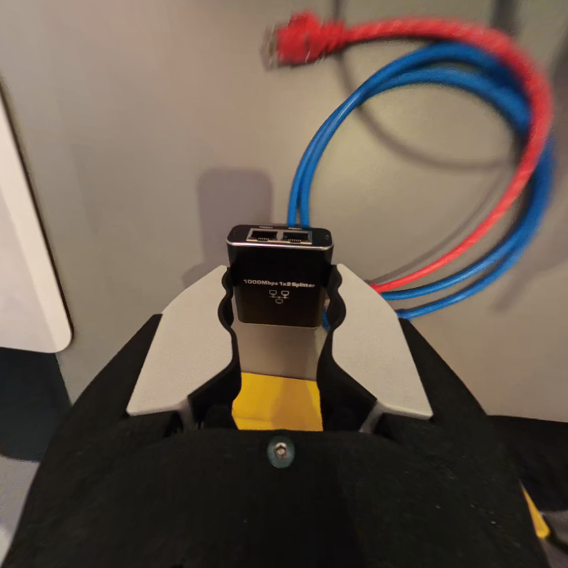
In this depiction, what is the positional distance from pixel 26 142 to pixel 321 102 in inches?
7.31

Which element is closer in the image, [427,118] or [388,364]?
[388,364]

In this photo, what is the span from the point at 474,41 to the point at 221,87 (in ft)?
0.433

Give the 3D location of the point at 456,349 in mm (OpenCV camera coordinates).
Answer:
(149, 57, 207)

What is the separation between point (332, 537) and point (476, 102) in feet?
0.652

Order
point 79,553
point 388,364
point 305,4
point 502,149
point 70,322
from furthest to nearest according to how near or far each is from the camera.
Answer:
1. point 70,322
2. point 502,149
3. point 305,4
4. point 388,364
5. point 79,553

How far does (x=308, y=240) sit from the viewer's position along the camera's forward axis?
0.385ft

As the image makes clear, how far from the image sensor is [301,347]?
0.697 feet

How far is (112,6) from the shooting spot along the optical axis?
0.123 m

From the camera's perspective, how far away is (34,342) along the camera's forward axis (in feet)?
0.705

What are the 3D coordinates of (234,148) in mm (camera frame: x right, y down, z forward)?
(-31, -84, 149)

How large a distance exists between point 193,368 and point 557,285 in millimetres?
256

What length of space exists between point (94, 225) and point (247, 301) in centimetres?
13.2

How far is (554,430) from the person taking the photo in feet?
0.757

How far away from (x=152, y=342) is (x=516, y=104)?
210 mm

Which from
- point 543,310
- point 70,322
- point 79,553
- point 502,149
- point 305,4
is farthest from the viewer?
point 70,322

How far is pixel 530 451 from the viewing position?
0.755ft

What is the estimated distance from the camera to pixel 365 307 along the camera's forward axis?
0.096 metres

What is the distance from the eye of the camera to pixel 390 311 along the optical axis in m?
0.094

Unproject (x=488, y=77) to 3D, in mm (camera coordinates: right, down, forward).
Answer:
(110, -111, 129)

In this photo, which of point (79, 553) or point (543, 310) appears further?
point (543, 310)

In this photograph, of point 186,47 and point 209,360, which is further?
point 186,47

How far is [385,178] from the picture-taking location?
15.3cm
